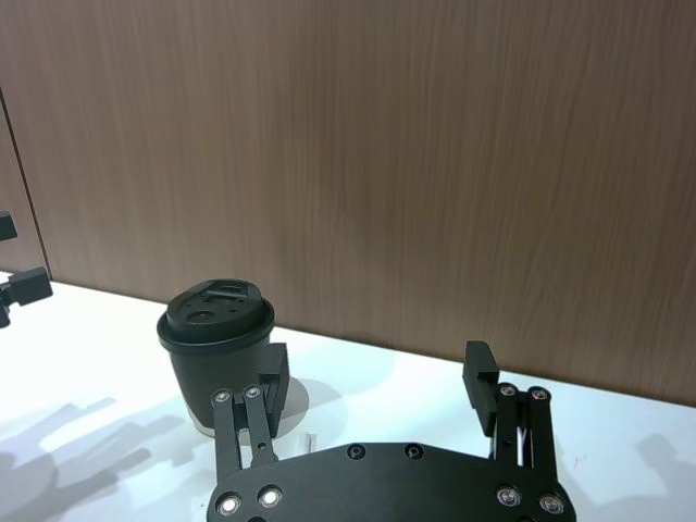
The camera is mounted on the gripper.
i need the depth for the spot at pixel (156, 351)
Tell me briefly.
The depth is 454 millimetres.
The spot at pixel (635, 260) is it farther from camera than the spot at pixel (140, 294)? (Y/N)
N.
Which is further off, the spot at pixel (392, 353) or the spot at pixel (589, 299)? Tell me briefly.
The spot at pixel (392, 353) is further away.
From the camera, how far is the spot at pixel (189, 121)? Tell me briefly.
The depth is 448 millimetres.
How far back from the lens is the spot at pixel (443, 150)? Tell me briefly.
That's 374 millimetres.
